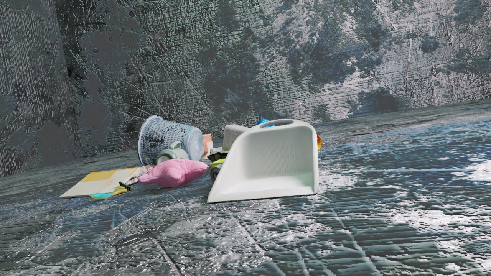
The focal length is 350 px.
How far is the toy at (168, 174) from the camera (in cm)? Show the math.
Endpoints: (137, 178), (208, 168)
Real span: about 19.4 cm
Span in pixels = sqrt((208 - 137)^2 + (178 - 168)^2) = 72 px
Depth = focal length * real span / span in pixels = 350 * 19.4 / 72 = 94.3 cm
